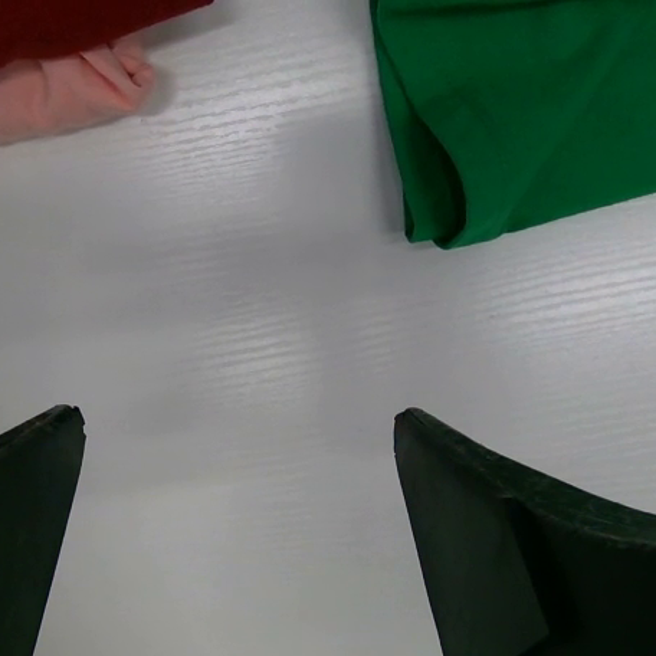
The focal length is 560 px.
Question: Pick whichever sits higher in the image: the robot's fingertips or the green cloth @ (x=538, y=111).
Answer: the green cloth @ (x=538, y=111)

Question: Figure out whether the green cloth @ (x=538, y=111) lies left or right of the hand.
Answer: right

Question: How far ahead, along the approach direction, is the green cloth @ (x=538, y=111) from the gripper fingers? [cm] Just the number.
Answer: 9.8

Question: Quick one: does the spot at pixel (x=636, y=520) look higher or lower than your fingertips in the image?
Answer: lower

